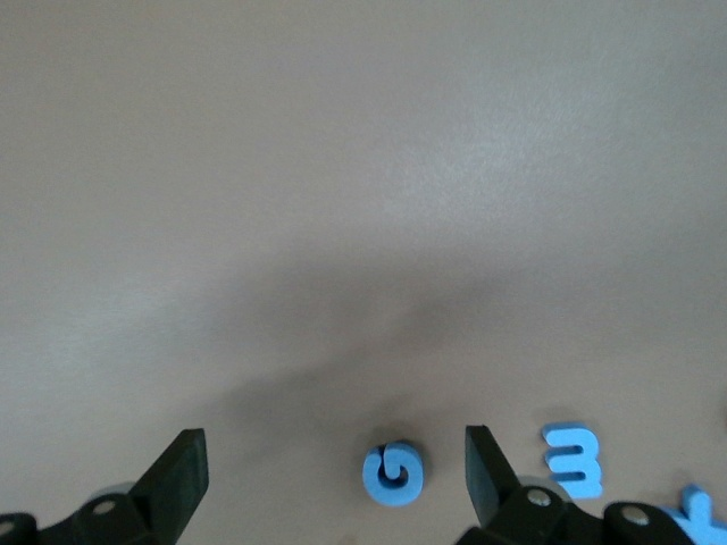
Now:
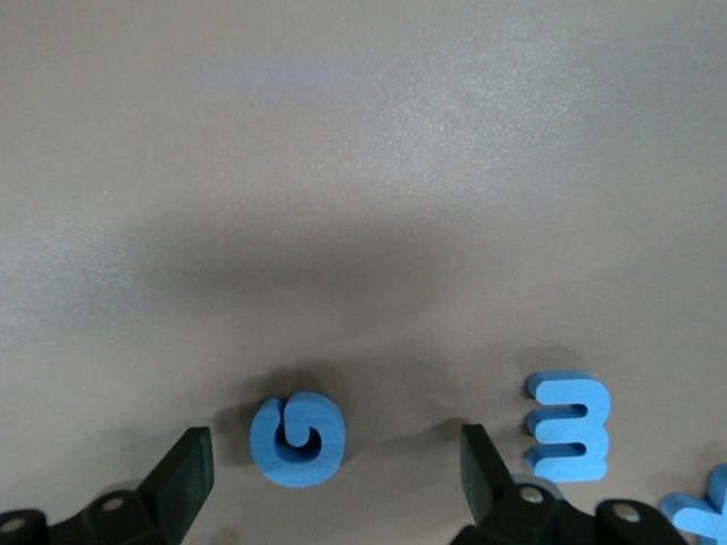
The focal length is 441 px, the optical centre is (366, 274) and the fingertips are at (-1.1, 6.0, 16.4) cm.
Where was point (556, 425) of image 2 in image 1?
[562, 459]
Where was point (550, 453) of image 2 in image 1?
[560, 478]
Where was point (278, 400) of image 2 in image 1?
[378, 448]
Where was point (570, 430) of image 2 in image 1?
[573, 463]
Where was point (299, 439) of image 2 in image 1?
[393, 474]
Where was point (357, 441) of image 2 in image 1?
[432, 473]
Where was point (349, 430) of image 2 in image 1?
[426, 466]
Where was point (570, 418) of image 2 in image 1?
[572, 455]
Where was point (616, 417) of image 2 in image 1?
[604, 453]
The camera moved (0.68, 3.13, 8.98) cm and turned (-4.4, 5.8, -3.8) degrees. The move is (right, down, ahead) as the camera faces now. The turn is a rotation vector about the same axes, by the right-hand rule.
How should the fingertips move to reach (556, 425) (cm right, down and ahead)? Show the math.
Match in image 1: (562, 459)
Lens distortion: small
Corrected for the turn = (562, 459) rotated by (4.4, -5.8, 3.8) degrees = (495, 425)
Disparity in x = 495 - 556 = -61 px
Pixels from centre = 495 - 366 = 129 px
Depth = (focal length · move right - pixels from centre · move ahead) / disparity = (441 · 0.68 - 129 · 8.98) / (-61) = (299.88 - 1158.42) / (-61) = -858.54 / (-61) = 14.1 cm
Right of the camera = (x - centre x) · depth / focal length = (556 - 366) · 14.1 / 441 = 6.1 cm
Down from the camera = (y - centre y) · depth / focal length = (425 - 274) · 14.1 / 441 = 4.8 cm
Offset = (right, down, depth) - fingertips = (6.1, 4.8, 14.1) - (-1.1, 6.0, 16.4) = (7.2, -1.2, -2.3) cm
Is that point where the fingertips would close? no
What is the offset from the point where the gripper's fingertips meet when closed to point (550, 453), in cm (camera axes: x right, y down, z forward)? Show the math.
Match in image 1: (560, 478)
Lens distortion: small
Corrected for the turn = (560, 478) rotated by (4.4, -5.8, 3.8) degrees = (492, 442)
Disparity in x = 492 - 550 = -58 px
Pixels from centre = 492 - 366 = 126 px
Depth = (focal length · move right - pixels from centre · move ahead) / disparity = (441 · 0.68 - 126 · 8.98) / (-58) = (299.88 - 1131.48) / (-58) = -831.6 / (-58) = 14.3 cm
Right of the camera = (x - centre x) · depth / focal length = (550 - 366) · 14.3 / 441 = 6.0 cm
Down from the camera = (y - centre y) · depth / focal length = (453 - 274) · 14.3 / 441 = 5.8 cm
Offset = (right, down, depth) - fingertips = (6.0, 5.8, 14.3) - (-1.1, 6.0, 16.4) = (7.1, -0.2, -2.1) cm
Is that point where the fingertips would close? no
